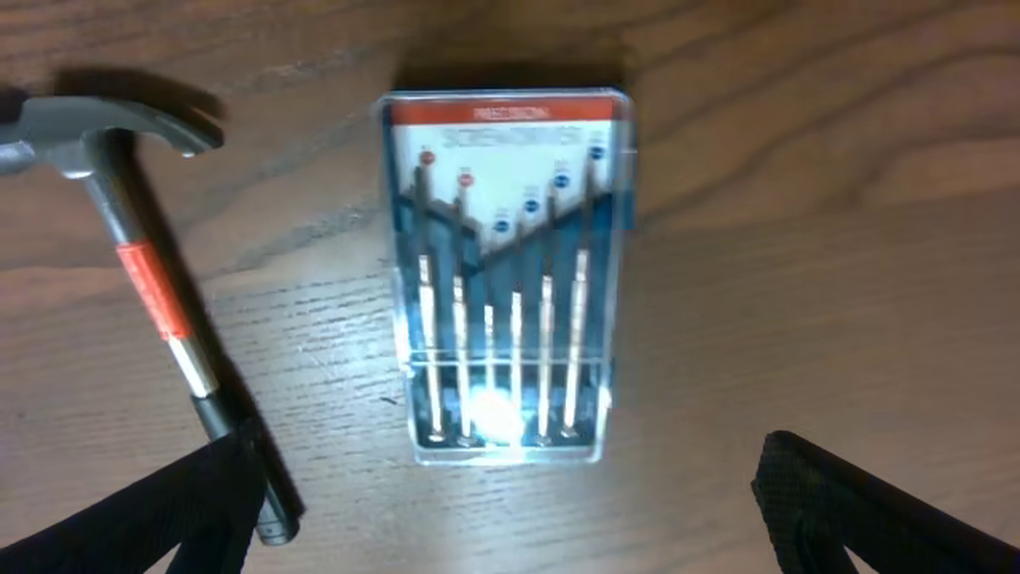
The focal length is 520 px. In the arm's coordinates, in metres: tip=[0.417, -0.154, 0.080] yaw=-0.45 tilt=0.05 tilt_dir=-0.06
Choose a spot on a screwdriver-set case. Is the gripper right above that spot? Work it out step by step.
Screwdriver-set case: at (509, 273)
Where the gripper would land: (495, 291)
Offset right in the image ≈ 0.005 m
Offset up in the image ≈ 0.007 m
Image right, in the arm's axes = (cos(yaw), sin(yaw)) = (cos(-0.45), sin(-0.45)) = (0.900, -0.435)
Image up, in the arm's axes = (-sin(yaw), cos(yaw)) = (0.435, 0.900)
Move = offset right · image right + offset up · image up = 0.005 · (0.900, -0.435) + 0.007 · (0.435, 0.900) = (0.008, 0.004) m
New position = tip + move = (0.417, -0.154) + (0.008, 0.004) = (0.425, -0.150) m
Length of the move = √(0.008² + 0.004²) = 0.009 m
Lined up (within 0.02 m)? 0.009 < 0.02, so yes
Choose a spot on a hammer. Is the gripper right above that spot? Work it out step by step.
Hammer: at (160, 303)
Where the gripper would land: (495, 291)
Offset right in the image ≈ -0.109 m
Offset up in the image ≈ -0.003 m
Image right, in the arm's axes = (cos(yaw), sin(yaw)) = (cos(-0.45), sin(-0.45)) = (0.900, -0.435)
Image up, in the arm's axes = (-sin(yaw), cos(yaw)) = (0.435, 0.900)
Move = offset right · image right + offset up · image up = -0.109 · (0.900, -0.435) + (-0.003) · (0.435, 0.900) = (-0.099, 0.045) m
New position = tip + move = (0.417, -0.154) + (-0.099, 0.045) = (0.318, -0.109) m
Length of the move = √((-0.099)² + 0.045²) = 0.109 m
Lined up (within 0.02 m)? 0.109 ≥ 0.02, so no
